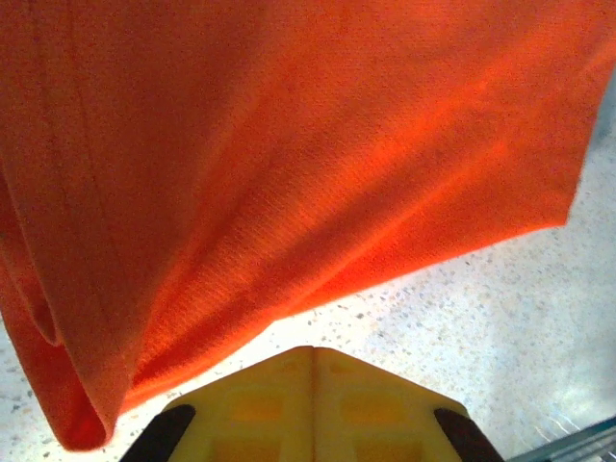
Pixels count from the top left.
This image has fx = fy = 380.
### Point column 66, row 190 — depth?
102 millimetres

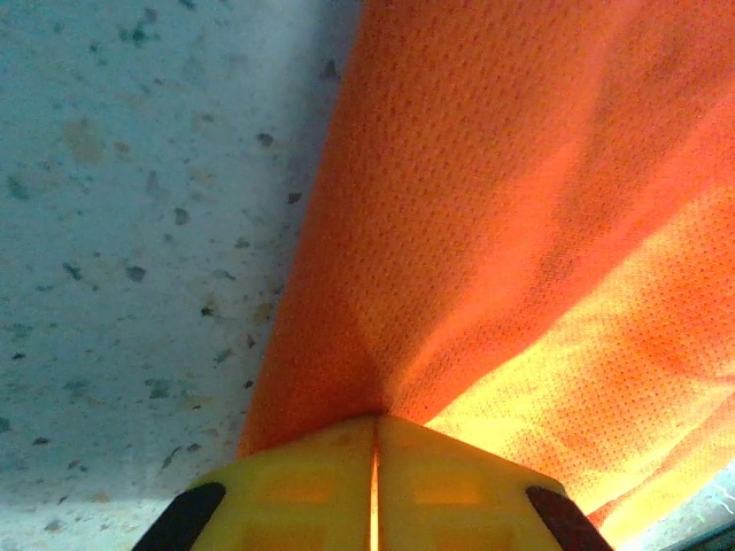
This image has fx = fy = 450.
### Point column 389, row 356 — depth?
78 millimetres

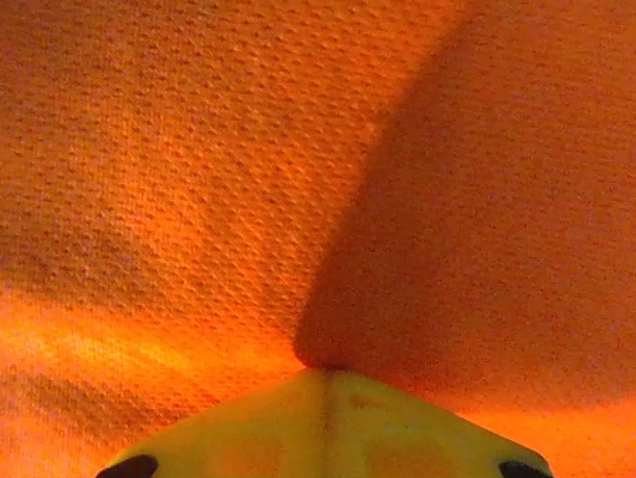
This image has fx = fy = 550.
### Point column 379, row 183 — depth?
86 millimetres

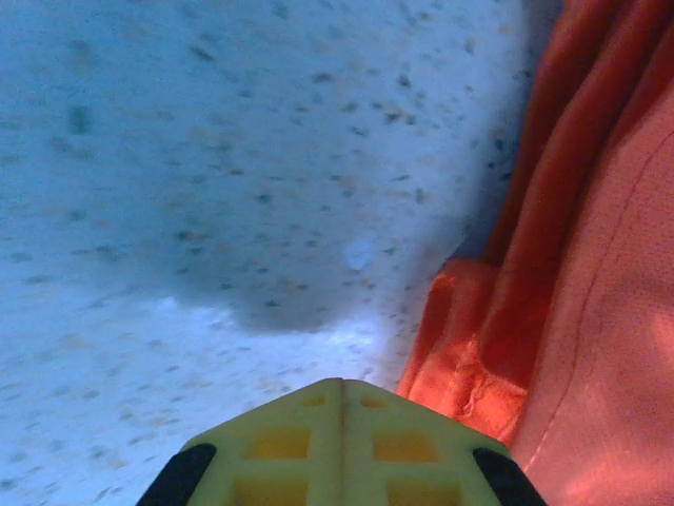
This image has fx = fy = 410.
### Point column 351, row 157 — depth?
88 millimetres

